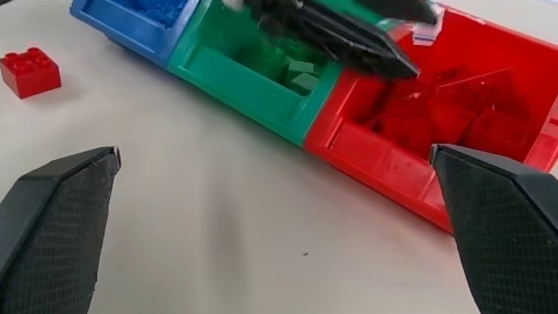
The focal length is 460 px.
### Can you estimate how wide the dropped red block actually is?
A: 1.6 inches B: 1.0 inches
A

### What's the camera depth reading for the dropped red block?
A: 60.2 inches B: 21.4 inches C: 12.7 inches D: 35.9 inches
C

